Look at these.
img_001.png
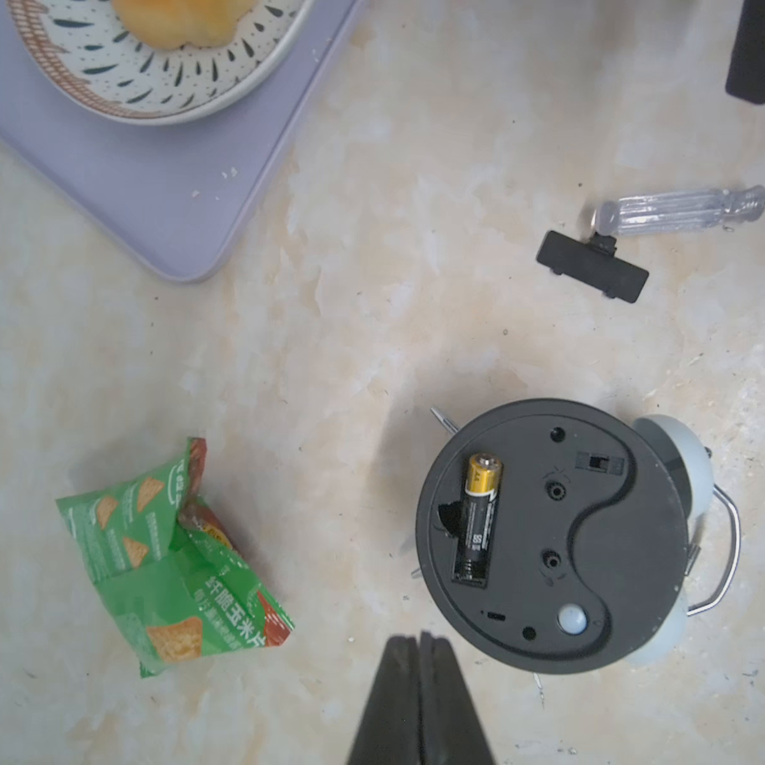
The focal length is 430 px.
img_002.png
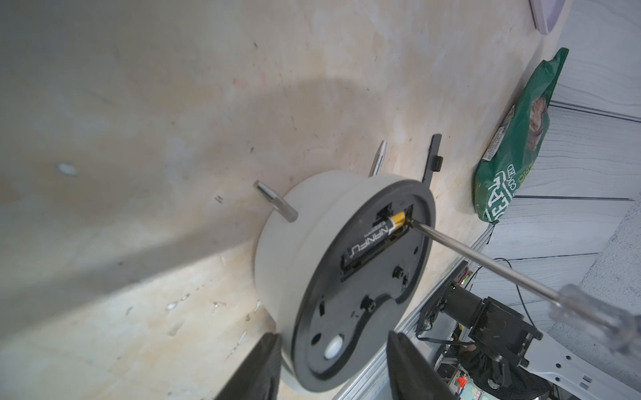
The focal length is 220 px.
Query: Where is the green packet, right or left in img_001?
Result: Left
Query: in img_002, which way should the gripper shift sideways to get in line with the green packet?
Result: Right
